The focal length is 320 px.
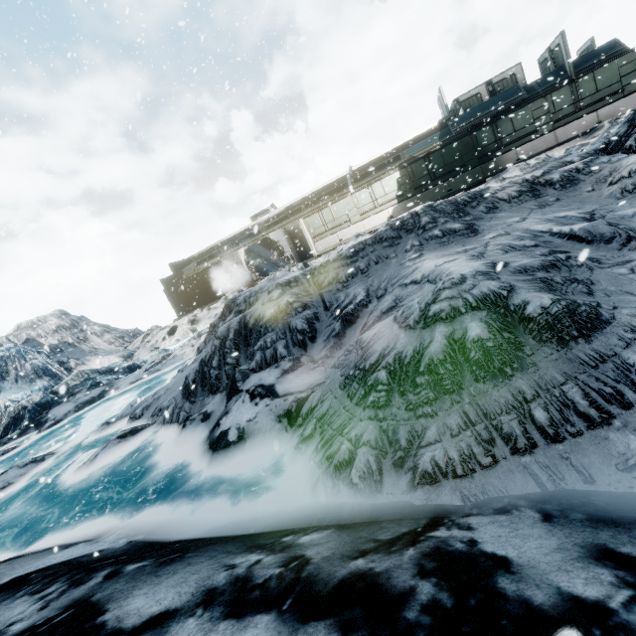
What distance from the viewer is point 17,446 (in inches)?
374

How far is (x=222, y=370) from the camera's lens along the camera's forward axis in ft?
17.9

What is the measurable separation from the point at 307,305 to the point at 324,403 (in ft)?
8.23

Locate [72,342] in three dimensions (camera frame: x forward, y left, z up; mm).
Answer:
(23375, 18079, -1790)

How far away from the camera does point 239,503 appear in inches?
118

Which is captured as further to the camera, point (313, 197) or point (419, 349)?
point (313, 197)

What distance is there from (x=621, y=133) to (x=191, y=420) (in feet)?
38.5

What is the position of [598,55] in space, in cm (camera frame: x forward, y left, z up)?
(1555, -1372, 1285)

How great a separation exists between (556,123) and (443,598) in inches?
871

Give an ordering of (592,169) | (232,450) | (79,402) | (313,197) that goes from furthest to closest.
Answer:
(313,197) > (79,402) > (592,169) > (232,450)

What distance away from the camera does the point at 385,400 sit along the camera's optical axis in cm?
265

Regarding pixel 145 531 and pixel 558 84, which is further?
pixel 558 84

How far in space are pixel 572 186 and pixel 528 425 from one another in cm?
546

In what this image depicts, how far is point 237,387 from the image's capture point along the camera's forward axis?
4684 millimetres

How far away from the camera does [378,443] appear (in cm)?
249

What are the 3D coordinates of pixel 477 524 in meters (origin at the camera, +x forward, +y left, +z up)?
(1.59, -0.80, -1.03)

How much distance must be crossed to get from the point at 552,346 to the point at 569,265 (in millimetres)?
1494

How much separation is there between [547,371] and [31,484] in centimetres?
870

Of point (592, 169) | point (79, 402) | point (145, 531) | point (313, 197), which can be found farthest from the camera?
point (313, 197)

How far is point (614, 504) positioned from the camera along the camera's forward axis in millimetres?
1580

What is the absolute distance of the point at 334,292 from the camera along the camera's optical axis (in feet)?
18.5

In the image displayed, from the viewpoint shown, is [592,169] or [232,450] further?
[592,169]

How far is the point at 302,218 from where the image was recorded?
21953 mm
